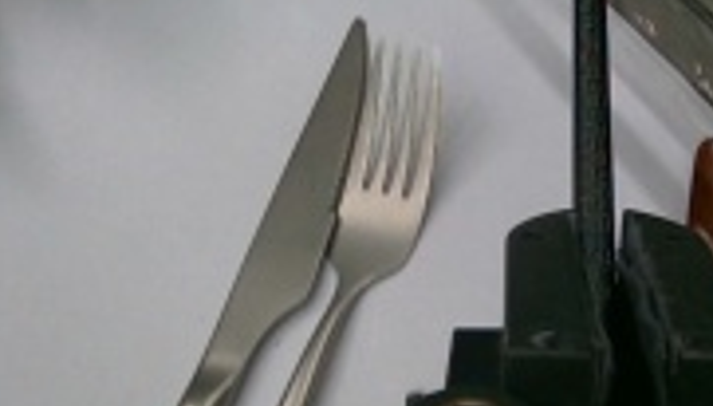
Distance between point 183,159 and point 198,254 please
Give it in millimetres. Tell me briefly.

The actual distance between point 183,159 and point 198,254 is close to 34 millimetres.

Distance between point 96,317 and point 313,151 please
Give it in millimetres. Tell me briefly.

The actual distance between point 96,317 and point 313,151 is close to 71 millimetres.

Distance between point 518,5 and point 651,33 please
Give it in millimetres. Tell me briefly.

The actual distance between point 518,5 and point 651,33 is close to 44 millimetres.

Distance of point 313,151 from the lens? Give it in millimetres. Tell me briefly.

Seen from the camera, point 313,151 lies at a depth of 245 millimetres.

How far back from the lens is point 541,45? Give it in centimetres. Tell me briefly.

Measured from the camera, point 541,45 is 24.8 centimetres away.

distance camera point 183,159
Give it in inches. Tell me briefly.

The depth of point 183,159 is 10.3 inches.

